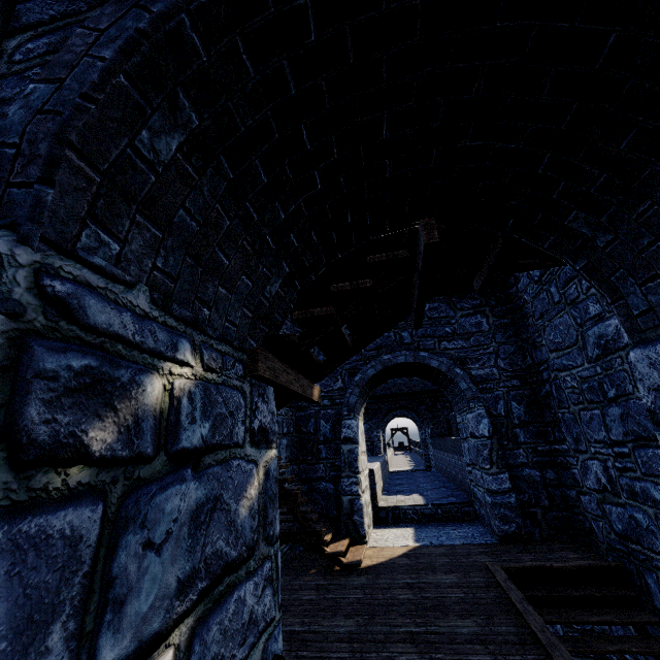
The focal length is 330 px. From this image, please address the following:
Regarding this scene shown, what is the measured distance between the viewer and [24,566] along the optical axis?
86cm

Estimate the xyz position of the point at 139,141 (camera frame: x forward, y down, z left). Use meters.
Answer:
(1.30, -0.74, 0.75)

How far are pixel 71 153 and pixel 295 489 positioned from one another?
4.86 metres

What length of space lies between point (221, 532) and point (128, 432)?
892 mm

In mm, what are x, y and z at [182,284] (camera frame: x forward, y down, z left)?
(1691, -235, 758)

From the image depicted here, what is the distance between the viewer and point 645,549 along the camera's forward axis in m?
4.95

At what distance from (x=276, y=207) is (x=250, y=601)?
245cm

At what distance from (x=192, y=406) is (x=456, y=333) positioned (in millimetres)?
8032

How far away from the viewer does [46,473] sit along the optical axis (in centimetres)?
95

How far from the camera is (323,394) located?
8.81m

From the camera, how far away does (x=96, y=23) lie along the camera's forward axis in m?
1.21

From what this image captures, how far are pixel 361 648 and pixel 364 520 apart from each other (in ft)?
12.8

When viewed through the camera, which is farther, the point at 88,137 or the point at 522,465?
the point at 522,465

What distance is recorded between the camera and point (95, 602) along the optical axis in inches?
40.8

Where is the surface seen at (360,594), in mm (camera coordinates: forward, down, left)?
(5156, 4133, -475)

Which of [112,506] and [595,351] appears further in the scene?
[595,351]

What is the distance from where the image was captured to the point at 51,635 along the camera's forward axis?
0.90m

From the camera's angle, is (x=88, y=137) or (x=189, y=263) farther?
(x=189, y=263)

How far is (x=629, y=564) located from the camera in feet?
17.6

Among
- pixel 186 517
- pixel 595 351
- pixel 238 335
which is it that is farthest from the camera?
pixel 595 351

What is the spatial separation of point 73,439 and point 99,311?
44 centimetres

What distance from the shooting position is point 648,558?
4914 millimetres

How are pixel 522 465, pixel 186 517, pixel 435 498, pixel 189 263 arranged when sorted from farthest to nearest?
1. pixel 435 498
2. pixel 522 465
3. pixel 189 263
4. pixel 186 517
